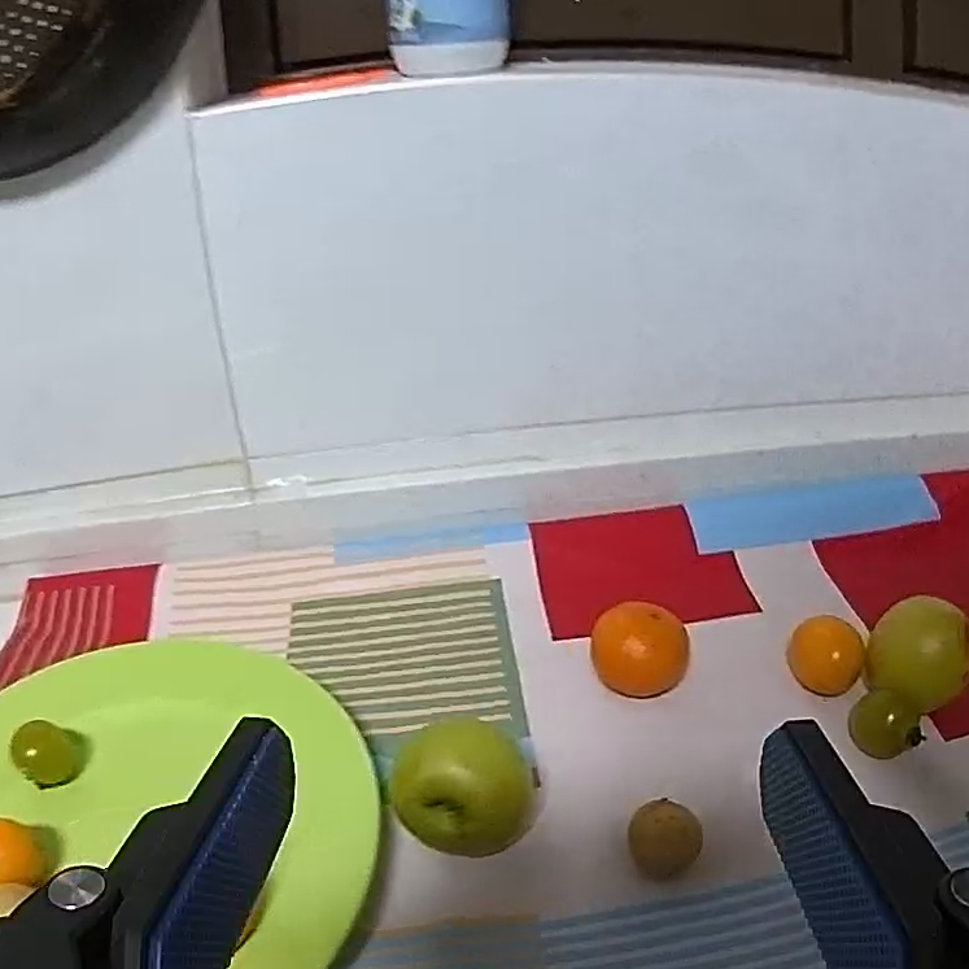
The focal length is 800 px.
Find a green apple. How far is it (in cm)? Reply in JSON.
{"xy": [466, 788], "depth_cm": 24.9}
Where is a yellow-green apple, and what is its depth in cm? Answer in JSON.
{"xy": [922, 651], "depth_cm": 29.3}
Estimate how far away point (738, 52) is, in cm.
39.8
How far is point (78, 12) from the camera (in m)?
0.245
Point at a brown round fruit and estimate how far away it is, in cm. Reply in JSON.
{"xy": [663, 837], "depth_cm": 24.9}
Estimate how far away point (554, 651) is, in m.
0.362
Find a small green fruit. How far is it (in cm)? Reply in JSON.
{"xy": [887, 723], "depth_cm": 28.5}
